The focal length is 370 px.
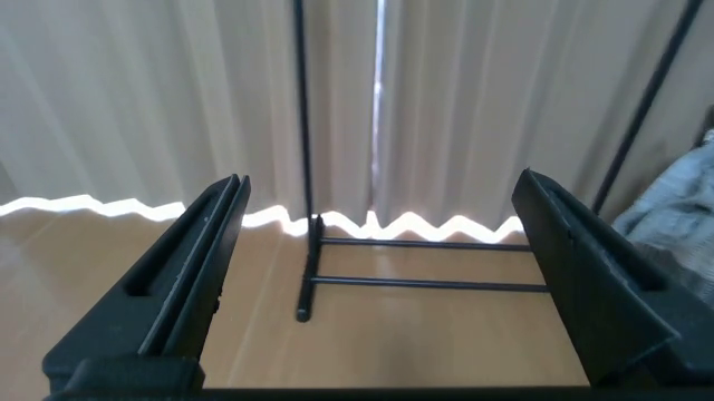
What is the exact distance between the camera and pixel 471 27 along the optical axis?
88.0cm

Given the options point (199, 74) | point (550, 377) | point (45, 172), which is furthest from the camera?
point (45, 172)

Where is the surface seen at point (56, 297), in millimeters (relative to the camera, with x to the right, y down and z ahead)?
(-836, 272, 1003)

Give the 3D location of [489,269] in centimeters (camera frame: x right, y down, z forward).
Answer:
(41.8, 20.8, 110.5)

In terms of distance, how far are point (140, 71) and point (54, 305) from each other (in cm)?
69.5

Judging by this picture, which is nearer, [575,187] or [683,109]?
[683,109]

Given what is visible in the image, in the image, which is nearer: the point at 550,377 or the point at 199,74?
the point at 550,377

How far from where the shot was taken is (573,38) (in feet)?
2.884

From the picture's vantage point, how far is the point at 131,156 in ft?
3.889

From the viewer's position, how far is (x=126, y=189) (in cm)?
127.3

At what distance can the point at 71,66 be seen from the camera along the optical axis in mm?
1018

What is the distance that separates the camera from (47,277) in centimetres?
105.7

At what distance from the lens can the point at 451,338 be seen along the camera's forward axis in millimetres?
920

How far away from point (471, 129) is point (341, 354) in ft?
2.319

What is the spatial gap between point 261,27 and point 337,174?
47.3 cm

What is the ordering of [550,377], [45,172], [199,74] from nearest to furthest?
[550,377] < [199,74] < [45,172]

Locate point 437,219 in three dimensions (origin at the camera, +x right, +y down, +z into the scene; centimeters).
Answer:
(28.2, 6.2, 120.2)

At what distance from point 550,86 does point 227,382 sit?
3.596 feet

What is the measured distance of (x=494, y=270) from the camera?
1105mm

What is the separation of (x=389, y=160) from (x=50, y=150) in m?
1.136

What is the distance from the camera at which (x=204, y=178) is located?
122.3cm

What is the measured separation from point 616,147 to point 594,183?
0.125 metres

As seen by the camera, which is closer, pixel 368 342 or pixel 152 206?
pixel 368 342
